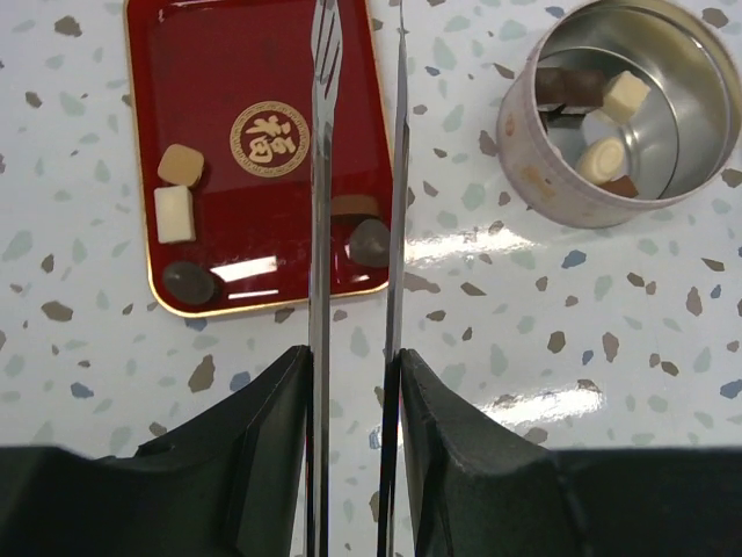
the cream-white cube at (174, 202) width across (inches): 0.9
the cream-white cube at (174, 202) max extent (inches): 1.4
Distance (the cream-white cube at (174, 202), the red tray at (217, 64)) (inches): 4.3
